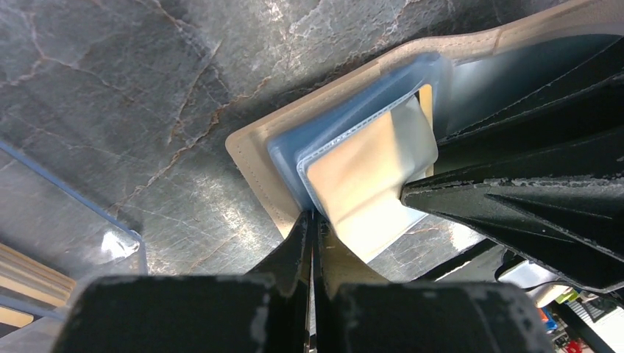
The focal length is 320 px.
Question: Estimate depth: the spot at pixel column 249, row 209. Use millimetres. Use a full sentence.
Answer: Relative to the camera, the spot at pixel column 249, row 209 sits at a depth of 136 millimetres.

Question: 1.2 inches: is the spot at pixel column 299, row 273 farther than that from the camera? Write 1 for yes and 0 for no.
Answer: 1

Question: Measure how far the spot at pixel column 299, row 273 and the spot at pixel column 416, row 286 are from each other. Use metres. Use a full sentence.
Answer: The distance of the spot at pixel column 299, row 273 from the spot at pixel column 416, row 286 is about 0.049 metres.

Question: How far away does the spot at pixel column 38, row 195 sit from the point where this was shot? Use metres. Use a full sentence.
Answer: The camera sees the spot at pixel column 38, row 195 at a depth of 0.094 metres.

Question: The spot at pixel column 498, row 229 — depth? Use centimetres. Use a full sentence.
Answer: From the viewpoint of this photo, the spot at pixel column 498, row 229 is 13.2 centimetres away.

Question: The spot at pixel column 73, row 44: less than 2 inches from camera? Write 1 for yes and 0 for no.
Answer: 0

